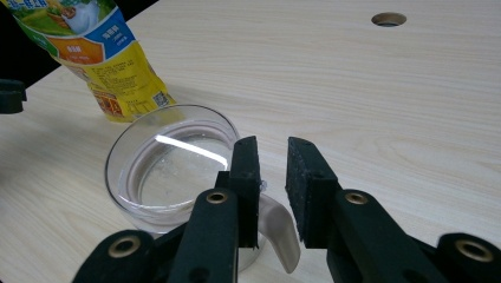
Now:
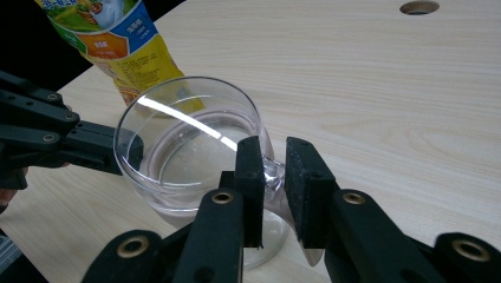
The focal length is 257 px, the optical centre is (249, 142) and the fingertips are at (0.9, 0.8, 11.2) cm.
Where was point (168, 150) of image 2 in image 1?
[147, 165]
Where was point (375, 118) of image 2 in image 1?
[347, 127]
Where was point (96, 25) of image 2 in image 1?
[69, 29]
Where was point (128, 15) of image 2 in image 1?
[104, 22]
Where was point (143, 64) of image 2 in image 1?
[120, 70]
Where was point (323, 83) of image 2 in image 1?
[299, 90]
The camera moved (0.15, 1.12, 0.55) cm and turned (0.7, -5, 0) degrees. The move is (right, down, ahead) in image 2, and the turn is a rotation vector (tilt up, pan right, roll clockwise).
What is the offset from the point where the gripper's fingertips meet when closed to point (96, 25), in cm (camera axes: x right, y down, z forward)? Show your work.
Same point in image 1: (69, 29)
Lens distortion: small
With the camera's turn undone = (69, 29) rotated by (-0.7, 5, 0) degrees = (101, 39)
Shift in y = 39 - 25 = 14 px
Pixels from centre = 39 - 142 = -103 px
Depth = (focal length * move down - pixels from centre * move ahead) / shift = (257 * 1.12 - (-103) * 0.55) / 14 = (287.84 - (-56.65)) / 14 = 344.49 / 14 = 24.6 cm
Right of the camera ≈ -14.8 cm
Down from the camera ≈ -11.3 cm
Offset = (right, down, depth) - fingertips = (-14.8, -11.3, 24.6) - (0.9, 0.8, 11.2) = (-15.7, -12.1, 13.4) cm
Between the fingers? no
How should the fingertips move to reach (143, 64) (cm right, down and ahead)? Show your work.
Same point in image 1: (120, 70)
Lens distortion: small
With the camera's turn undone = (120, 70) rotated by (-0.7, 5, 0) degrees = (147, 76)
Shift in y = 76 - 64 = 12 px
Pixels from centre = 76 - 142 = -66 px
Depth = (focal length * move down - pixels from centre * move ahead) / shift = (257 * 1.12 - (-66) * 0.55) / 12 = (287.84 - (-36.3)) / 12 = 324.14 / 12 = 27.0 cm
Right of the camera = (x - centre x) * depth / focal length = (143 - 249) * 27.0 / 257 = -11.1 cm
Down from the camera = (y - centre y) * depth / focal length = (64 - 142) * 27.0 / 257 = -8.2 cm
Offset = (right, down, depth) - fingertips = (-11.1, -8.2, 27.0) - (0.9, 0.8, 11.2) = (-12.0, -9.0, 15.8) cm
Between the fingers? no
